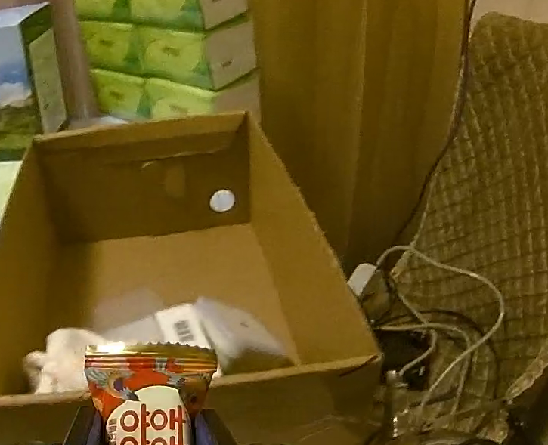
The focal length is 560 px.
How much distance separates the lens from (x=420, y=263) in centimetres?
102.3

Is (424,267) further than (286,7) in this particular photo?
Yes

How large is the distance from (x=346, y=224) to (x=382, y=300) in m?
0.191

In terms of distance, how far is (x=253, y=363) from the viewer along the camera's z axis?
40.0cm

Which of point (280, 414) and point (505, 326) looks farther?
point (505, 326)

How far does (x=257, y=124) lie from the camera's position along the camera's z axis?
1.747 ft

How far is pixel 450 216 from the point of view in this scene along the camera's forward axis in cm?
96.2

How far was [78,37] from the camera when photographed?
2.995 feet

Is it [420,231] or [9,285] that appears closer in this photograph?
[9,285]

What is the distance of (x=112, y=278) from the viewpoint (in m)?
0.538

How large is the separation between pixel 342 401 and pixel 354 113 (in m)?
0.780

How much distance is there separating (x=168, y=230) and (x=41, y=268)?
15.8 centimetres

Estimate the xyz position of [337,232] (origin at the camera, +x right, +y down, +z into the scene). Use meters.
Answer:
(0.127, 0.018, 1.130)

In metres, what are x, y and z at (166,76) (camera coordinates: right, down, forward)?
(-0.144, -0.207, 0.771)

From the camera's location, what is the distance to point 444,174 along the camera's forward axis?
0.980m

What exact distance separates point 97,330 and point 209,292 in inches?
4.36

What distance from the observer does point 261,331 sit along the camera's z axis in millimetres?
441

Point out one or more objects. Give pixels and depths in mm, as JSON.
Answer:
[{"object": "box", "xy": [13, 415], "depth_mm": 245}, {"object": "red candy packet", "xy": [150, 430], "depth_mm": 133}]
